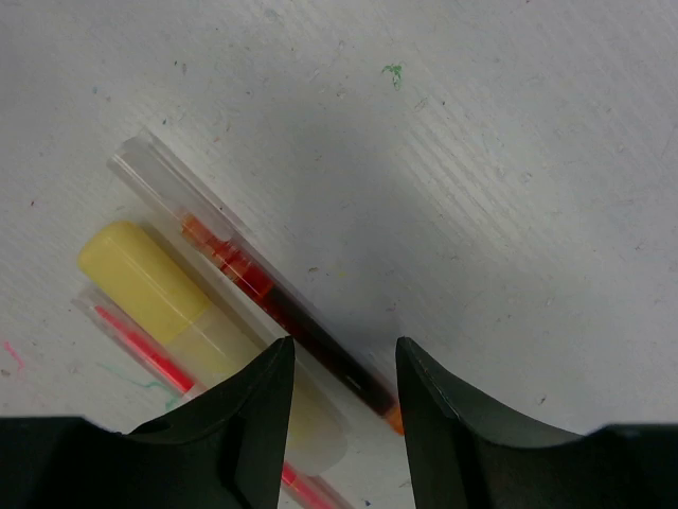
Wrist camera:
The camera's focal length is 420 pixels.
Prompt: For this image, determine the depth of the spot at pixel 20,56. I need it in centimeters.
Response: 13.0

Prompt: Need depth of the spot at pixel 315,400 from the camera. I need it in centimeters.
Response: 16.2

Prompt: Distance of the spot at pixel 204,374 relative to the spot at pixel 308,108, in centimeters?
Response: 9.9

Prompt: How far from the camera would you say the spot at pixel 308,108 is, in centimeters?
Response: 13.2

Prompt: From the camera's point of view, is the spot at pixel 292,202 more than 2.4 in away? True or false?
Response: True.

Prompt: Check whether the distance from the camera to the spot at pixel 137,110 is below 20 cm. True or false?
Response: True.

